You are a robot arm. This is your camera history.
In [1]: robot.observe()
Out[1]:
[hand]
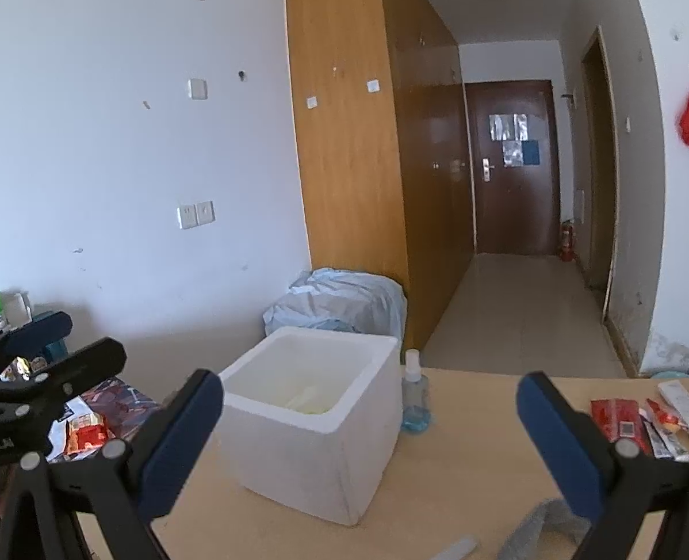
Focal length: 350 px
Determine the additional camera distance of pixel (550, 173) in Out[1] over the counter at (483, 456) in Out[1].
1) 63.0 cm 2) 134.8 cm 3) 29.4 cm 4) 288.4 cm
4) 288.4 cm
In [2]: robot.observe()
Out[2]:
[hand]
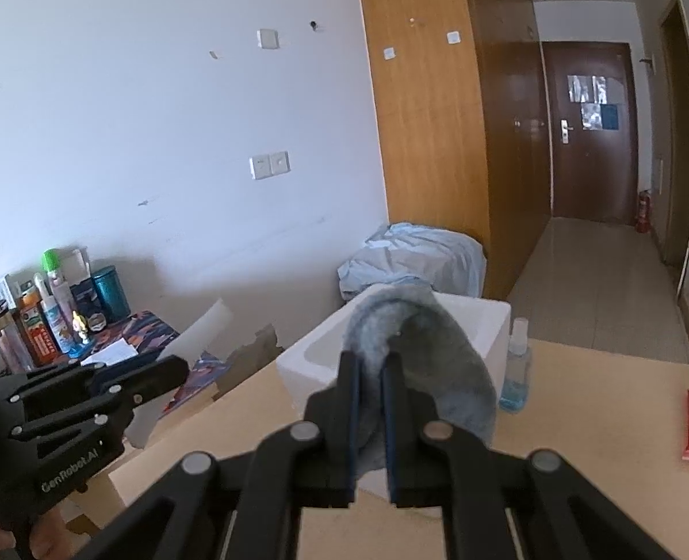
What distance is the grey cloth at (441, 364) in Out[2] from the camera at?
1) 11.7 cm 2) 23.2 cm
1) 11.7 cm
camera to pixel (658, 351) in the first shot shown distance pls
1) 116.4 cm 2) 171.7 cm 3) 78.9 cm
1) 116.4 cm
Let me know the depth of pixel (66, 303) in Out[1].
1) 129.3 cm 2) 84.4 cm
2) 84.4 cm
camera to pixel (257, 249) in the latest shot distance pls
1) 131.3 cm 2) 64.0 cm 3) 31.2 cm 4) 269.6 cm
1) 131.3 cm
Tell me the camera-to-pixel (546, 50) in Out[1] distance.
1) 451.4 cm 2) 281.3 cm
2) 281.3 cm
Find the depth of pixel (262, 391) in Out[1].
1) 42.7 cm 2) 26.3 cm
1) 42.7 cm
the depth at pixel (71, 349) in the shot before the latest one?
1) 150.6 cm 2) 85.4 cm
2) 85.4 cm
